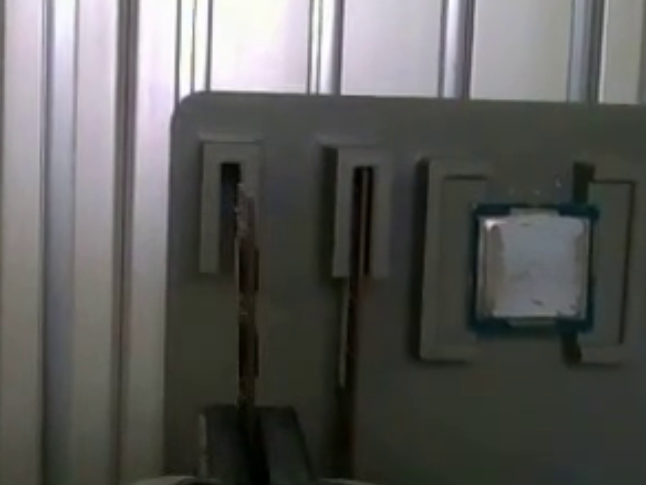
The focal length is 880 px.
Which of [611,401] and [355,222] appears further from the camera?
[611,401]

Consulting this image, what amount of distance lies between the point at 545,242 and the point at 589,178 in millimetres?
22

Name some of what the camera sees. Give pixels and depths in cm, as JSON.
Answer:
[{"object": "processor chip", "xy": [532, 264], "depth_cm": 25.8}, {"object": "grey holder", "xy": [359, 151], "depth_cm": 23.9}]

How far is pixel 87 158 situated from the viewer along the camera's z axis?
25.3 cm

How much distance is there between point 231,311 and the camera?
25.7cm

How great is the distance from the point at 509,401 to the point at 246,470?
149mm

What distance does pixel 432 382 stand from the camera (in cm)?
26.9

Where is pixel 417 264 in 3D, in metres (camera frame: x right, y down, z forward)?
(0.026, 0.006, 0.261)

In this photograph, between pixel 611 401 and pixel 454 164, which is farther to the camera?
pixel 611 401

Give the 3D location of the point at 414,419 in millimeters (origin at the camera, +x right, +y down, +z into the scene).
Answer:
(26, 52, 270)

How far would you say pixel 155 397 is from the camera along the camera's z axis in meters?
0.265

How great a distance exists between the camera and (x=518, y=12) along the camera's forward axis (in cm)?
26.8

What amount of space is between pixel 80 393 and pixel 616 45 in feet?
0.630

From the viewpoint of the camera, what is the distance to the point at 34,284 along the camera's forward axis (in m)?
0.255

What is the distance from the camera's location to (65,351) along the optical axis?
26.1cm

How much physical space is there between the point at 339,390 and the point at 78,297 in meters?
0.082

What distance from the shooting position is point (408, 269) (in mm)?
261
